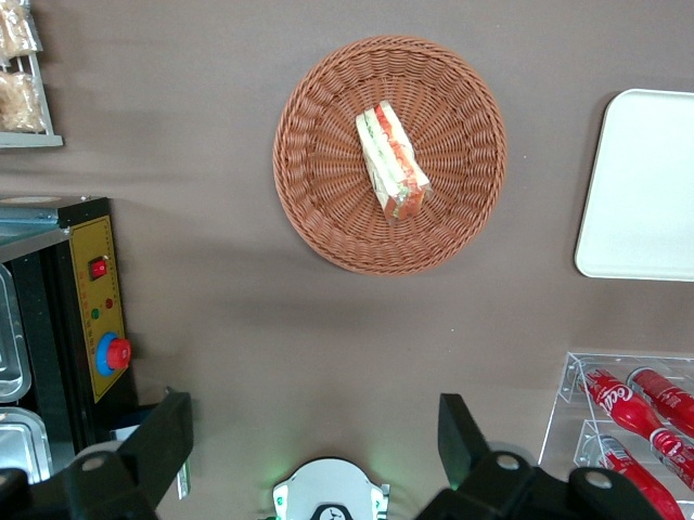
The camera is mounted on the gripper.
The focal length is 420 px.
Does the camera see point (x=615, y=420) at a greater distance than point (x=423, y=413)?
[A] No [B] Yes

A

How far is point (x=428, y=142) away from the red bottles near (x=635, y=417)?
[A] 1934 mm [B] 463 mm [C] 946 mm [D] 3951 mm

B

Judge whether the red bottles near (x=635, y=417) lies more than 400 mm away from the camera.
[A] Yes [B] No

A

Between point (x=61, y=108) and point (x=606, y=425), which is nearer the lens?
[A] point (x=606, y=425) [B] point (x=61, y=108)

B

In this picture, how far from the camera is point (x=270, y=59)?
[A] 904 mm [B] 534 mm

B

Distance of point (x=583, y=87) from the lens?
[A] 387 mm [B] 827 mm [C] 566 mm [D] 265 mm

C

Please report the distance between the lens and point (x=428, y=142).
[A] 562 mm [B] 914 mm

A

